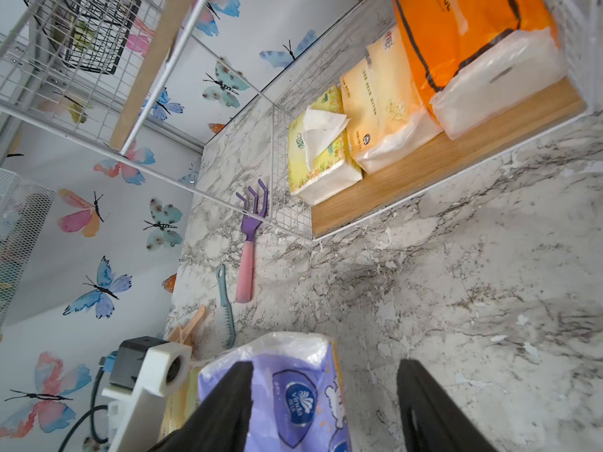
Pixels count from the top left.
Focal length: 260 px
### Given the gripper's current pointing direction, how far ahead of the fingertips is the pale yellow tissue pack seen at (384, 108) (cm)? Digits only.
23.5

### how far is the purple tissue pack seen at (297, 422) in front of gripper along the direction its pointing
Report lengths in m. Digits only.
0.033

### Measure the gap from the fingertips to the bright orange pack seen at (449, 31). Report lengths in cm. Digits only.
25.6

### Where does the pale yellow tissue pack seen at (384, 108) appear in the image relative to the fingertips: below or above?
Above.

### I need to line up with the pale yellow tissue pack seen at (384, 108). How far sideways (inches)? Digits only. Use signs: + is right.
+2.6

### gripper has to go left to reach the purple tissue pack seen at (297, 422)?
Yes.

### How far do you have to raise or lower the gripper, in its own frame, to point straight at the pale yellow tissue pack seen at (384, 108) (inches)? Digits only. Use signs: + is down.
-2.9

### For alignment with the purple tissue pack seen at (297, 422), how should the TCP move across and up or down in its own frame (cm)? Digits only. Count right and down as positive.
-1.4, +8.6

